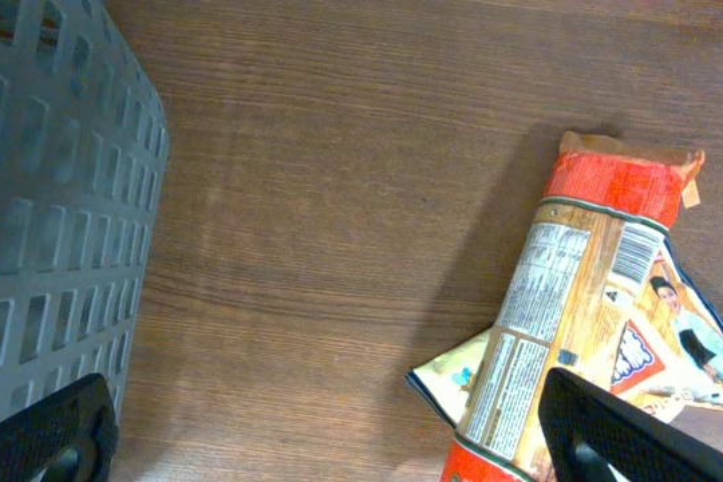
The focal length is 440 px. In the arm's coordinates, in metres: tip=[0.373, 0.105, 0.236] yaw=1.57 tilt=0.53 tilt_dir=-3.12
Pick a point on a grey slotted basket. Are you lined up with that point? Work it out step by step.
Grey slotted basket: at (35, 134)
Going straight down, the gripper lands at: (333, 308)
Gap right in the image ≈ -0.122 m
Gap up in the image ≈ 0.083 m
Image right, in the arm's axes = (cos(yaw), sin(yaw)) = (cos(1.57), sin(1.57)) = (0.001, 1.000)
Image up, in the arm's axes = (-sin(yaw), cos(yaw)) = (-1.000, 0.001)
Move = gap right · image right + gap up · image up = -0.122 · (0.001, 1.000) + 0.083 · (-1.000, 0.001) = (-0.083, -0.122) m
New position = tip + move = (0.373, 0.105) + (-0.083, -0.122) = (0.290, -0.017) m
Length of the move = √((-0.083)² + (-0.122)²) = 0.148 m
Lined up (within 0.02 m)? 0.148 ≥ 0.02, so no
